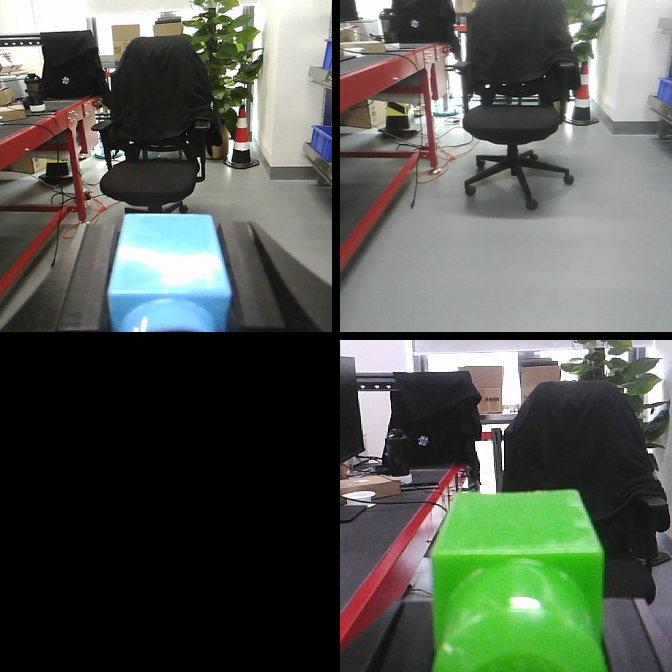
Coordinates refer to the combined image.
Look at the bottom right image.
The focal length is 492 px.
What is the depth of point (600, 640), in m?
0.08
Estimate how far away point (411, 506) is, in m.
1.56
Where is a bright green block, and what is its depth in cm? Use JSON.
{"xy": [519, 594], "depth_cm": 7.8}
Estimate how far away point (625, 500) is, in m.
1.96
